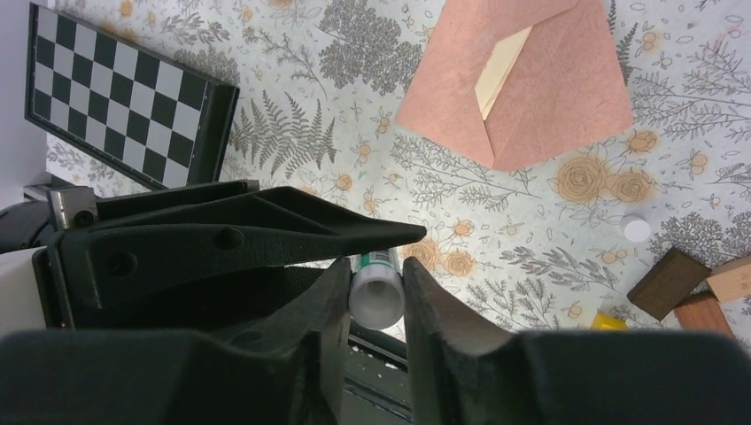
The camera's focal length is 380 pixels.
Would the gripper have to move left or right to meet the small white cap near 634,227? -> right
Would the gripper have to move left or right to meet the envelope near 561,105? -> right
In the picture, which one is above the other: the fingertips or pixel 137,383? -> the fingertips
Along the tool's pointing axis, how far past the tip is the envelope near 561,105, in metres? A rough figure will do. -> about 0.21m
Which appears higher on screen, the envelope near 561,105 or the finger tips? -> the envelope near 561,105
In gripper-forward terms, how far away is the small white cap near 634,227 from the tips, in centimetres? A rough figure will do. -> about 12cm
